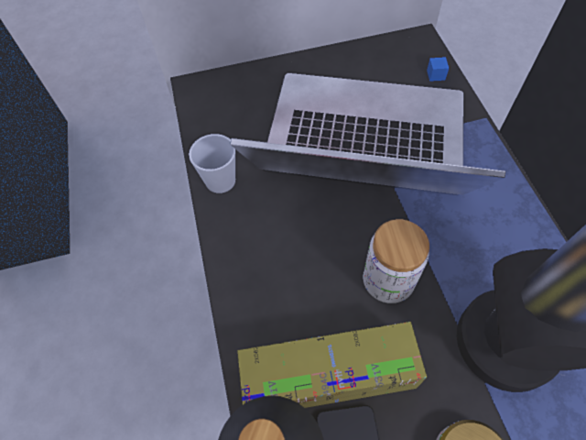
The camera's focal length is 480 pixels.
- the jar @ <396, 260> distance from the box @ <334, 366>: 147 mm
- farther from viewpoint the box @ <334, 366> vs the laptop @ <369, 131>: The laptop
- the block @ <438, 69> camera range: 871 mm
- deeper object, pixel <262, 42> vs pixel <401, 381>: Pixel <262, 42>
